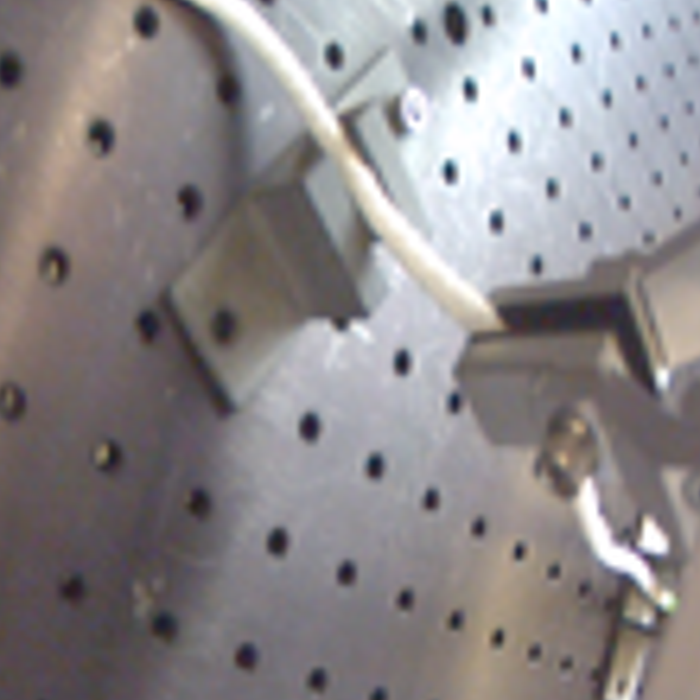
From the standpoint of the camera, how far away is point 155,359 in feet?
0.50

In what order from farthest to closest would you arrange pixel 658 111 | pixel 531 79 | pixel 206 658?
pixel 658 111 > pixel 531 79 > pixel 206 658

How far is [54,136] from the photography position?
0.445 ft

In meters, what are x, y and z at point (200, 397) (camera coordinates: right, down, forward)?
(-0.036, 0.009, 0.159)

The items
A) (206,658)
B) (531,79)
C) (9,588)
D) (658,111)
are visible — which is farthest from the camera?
(658,111)

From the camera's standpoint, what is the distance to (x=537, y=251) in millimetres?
237

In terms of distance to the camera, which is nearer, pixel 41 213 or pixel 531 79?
pixel 41 213

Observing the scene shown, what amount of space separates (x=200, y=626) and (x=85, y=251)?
0.07 meters

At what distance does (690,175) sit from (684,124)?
0.02 metres

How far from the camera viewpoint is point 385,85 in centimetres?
18.7

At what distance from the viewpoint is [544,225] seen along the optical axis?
239 mm

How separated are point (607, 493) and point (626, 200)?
0.10 metres

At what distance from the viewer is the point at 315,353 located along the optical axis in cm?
17.9

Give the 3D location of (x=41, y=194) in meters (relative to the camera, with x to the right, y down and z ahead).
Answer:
(-0.067, -0.026, 0.134)

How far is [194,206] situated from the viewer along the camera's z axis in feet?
0.54

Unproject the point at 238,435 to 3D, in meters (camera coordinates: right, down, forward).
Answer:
(-0.028, 0.016, 0.165)

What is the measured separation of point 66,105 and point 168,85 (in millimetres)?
26

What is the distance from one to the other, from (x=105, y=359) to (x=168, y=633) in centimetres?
5.4

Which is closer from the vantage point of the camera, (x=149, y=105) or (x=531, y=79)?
(x=149, y=105)

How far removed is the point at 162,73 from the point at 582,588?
22.5 cm

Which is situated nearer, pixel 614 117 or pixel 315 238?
pixel 315 238

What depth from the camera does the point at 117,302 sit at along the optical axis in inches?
5.75

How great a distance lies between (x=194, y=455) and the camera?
15.8 cm
